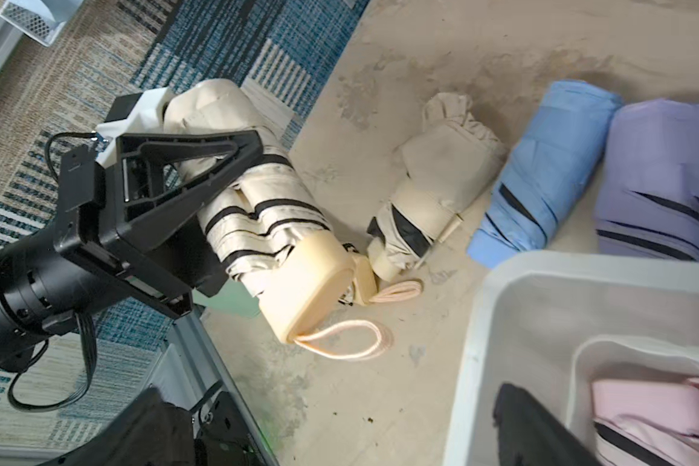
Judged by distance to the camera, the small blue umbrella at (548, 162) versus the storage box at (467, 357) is farther.
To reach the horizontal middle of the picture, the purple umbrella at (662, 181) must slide left.
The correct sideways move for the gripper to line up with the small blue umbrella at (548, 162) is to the right.
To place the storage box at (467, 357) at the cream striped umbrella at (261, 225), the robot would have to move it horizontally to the left in the image.
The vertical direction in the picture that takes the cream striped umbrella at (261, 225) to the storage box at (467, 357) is down.
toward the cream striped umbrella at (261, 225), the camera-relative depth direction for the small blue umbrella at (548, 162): closer
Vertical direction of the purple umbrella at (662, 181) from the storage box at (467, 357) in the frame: up
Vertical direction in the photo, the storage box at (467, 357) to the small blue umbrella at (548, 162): up.
